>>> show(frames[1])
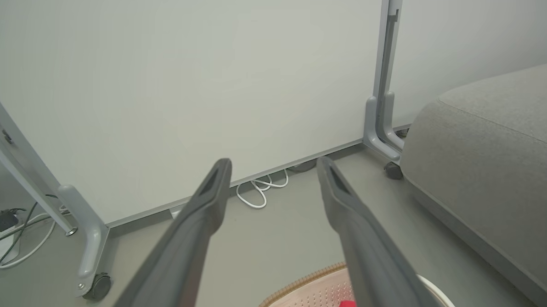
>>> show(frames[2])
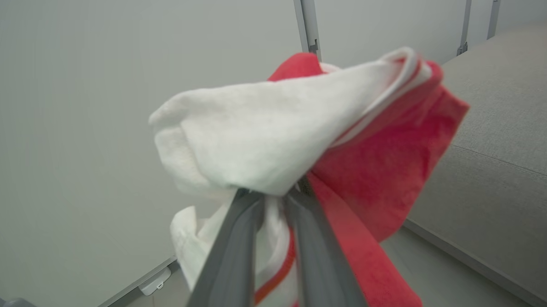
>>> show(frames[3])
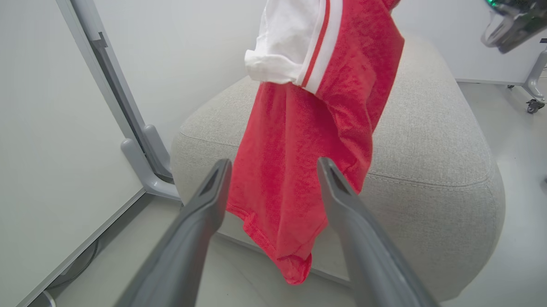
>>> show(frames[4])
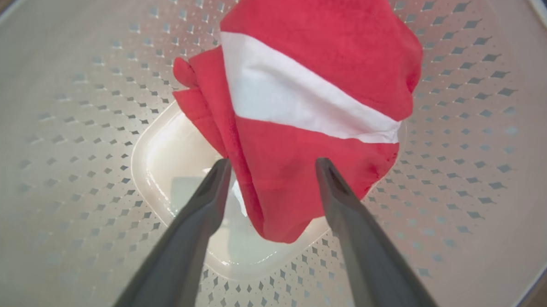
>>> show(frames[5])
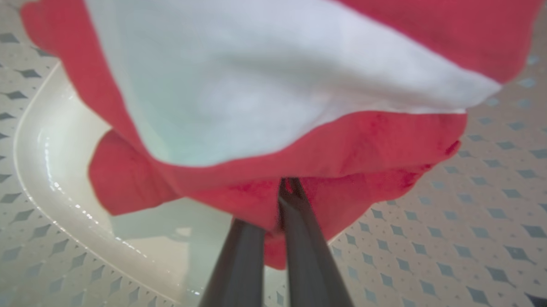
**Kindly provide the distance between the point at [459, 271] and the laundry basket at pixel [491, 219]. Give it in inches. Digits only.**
1.1

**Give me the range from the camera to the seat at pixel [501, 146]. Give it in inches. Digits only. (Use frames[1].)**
14.3

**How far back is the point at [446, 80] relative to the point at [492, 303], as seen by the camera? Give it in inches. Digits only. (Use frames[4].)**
2.6

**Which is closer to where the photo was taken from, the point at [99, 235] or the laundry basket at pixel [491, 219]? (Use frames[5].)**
laundry basket at pixel [491, 219]

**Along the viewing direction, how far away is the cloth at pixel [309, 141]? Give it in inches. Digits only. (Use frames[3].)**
6.7

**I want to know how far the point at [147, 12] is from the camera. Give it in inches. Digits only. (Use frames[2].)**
18.2

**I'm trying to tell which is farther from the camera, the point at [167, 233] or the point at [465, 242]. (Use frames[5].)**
point at [167, 233]

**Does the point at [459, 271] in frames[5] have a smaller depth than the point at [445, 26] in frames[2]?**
yes

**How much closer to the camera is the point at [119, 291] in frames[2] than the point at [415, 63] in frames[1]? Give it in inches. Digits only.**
4.9

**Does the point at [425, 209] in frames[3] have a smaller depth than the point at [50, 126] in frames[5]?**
no

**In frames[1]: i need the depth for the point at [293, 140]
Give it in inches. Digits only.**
29.6

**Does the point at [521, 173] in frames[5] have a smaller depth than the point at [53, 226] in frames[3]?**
yes

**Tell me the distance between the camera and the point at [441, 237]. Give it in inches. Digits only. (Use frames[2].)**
18.5

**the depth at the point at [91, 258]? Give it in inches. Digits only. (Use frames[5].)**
5.2

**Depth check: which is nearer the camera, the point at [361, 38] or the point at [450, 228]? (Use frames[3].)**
point at [361, 38]

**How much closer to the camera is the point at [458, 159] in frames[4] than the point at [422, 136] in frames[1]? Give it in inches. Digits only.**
14.1

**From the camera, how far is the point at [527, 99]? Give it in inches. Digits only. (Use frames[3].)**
39.7

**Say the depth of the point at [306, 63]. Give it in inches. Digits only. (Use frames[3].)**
5.9

